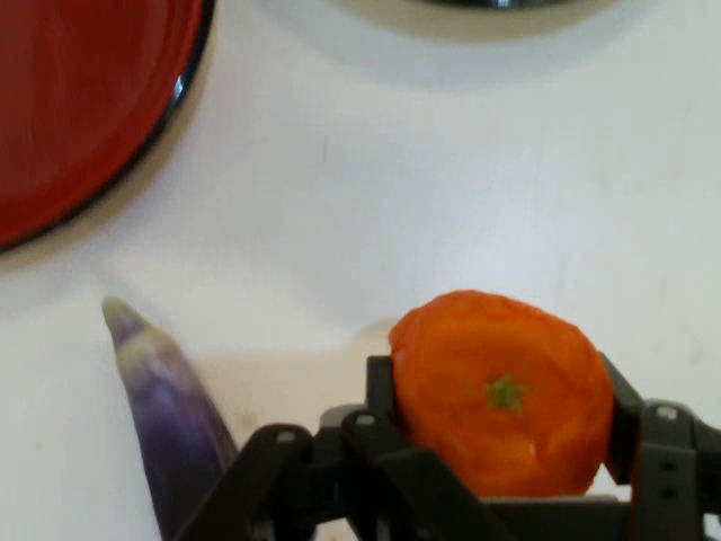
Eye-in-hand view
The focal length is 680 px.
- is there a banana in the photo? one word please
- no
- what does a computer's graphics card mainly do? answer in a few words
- renders images for the display
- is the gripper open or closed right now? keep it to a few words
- closed around an object
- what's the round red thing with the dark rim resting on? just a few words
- a white surface
- What is the depth value of the eggplant near column 169, row 418 (m)?
- 0.256 metres
- Distance of the eggplant near column 169, row 418 relative to the orange near column 503, row 388 (m)?
- 0.150 metres
